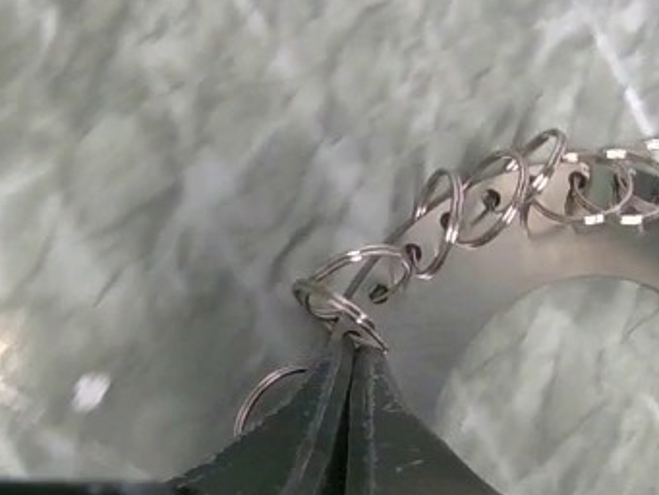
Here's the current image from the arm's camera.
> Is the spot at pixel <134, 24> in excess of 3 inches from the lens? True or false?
True
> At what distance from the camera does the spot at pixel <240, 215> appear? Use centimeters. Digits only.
15.5
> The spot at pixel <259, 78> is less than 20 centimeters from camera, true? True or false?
True
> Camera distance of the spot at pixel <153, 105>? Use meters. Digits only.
0.152
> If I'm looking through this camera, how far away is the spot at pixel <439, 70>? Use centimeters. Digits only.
16.8
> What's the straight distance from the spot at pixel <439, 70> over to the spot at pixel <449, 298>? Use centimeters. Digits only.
5.1
